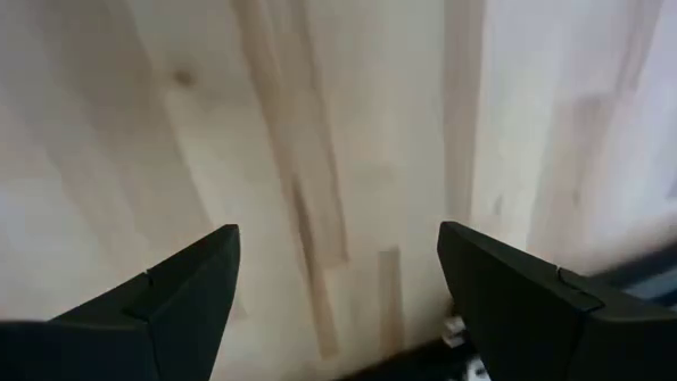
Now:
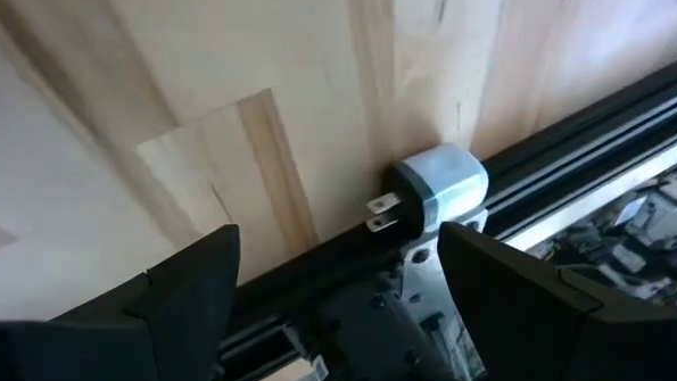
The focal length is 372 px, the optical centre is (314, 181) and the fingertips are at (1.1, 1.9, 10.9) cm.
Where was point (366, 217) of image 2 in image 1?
[442, 331]
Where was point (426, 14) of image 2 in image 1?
[489, 211]
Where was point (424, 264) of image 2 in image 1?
[485, 379]
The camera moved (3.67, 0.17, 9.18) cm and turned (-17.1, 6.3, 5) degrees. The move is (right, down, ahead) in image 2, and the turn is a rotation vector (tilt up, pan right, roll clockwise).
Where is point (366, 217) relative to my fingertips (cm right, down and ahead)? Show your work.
Same point in image 1: (442, 331)
Lens distortion: small
Without the rotation = (442, 331) rotated by (17.1, -6.3, -5) degrees = (398, 201)
Parallax in x = 398 - 366 = 32 px
Pixels from centre = 398 - 314 = 84 px
Depth = (focal length * move right - pixels from centre * move ahead) / parallax = (372 * 3.67 - 84 * 9.18) / 32 = (1365.24 - 771.12) / 32 = 594.12 / 32 = 18.6 cm
Right of the camera = (x - centre x) * depth / focal length = (366 - 314) * 18.6 / 372 = 2.6 cm
Down from the camera = (y - centre y) * depth / focal length = (217 - 181) * 18.6 / 372 = 1.8 cm
From the fingertips = (right, down, depth) - fingertips = (2.6, 1.8, 18.6) - (1.1, 1.9, 10.9) = (1.5, -0.1, 7.7) cm
Would the fingertips close on that exact spot? no
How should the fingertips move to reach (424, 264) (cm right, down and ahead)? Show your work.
Same point in image 1: (485, 379)
Lens distortion: small, but the point shifts too little to triangulate reliably
Depth by eye: about 19.3 cm
Right of the camera = (x - centre x) * depth / focal length = (424 - 314) * 19.3 / 372 = 5.7 cm
Down from the camera = (y - centre y) * depth / focal length = (264 - 181) * 19.3 / 372 = 4.3 cm
From the fingertips = (right, down, depth) - fingertips = (5.7, 4.3, 19.3) - (1.1, 1.9, 10.9) = (4.6, 2.4, 8.4) cm
Would the fingertips close on that exact spot? no
